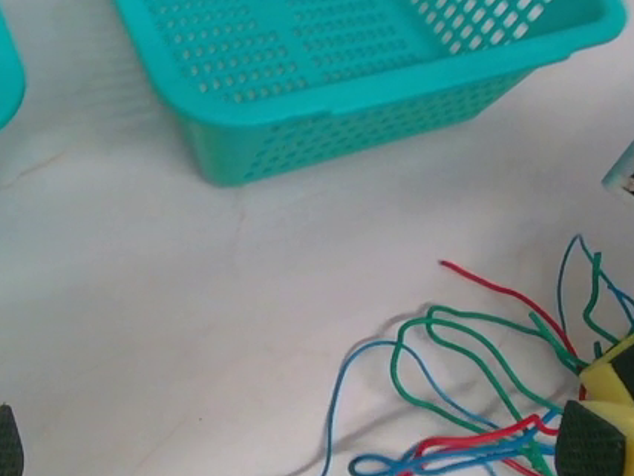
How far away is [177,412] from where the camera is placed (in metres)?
0.262

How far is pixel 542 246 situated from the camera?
35.7 cm

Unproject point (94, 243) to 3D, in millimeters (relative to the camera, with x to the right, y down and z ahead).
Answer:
(-114, 3, 293)

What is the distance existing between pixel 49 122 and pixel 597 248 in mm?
335

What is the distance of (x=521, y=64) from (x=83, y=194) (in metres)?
0.231

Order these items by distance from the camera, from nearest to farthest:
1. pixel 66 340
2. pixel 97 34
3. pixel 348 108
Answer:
pixel 348 108 → pixel 66 340 → pixel 97 34

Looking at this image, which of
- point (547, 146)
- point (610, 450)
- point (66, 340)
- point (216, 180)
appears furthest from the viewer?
point (547, 146)

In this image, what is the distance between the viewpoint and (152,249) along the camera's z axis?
299mm

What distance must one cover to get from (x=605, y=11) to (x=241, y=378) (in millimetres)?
270

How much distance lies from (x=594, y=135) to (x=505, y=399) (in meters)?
0.217

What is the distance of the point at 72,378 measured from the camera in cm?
25.9

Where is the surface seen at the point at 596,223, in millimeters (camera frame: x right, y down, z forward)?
(175, -10, 376)

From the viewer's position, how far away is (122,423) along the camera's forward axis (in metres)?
0.255

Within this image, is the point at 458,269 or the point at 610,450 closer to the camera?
the point at 610,450

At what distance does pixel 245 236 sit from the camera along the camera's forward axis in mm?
315

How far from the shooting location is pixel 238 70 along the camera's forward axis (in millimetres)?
372

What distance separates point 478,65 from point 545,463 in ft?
0.623

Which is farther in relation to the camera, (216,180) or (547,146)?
(547,146)

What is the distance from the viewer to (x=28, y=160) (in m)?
0.308

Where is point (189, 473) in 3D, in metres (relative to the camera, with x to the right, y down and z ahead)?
(-0.055, 0.101, 0.251)

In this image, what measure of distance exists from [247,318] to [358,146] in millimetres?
122

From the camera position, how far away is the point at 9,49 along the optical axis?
21.4cm
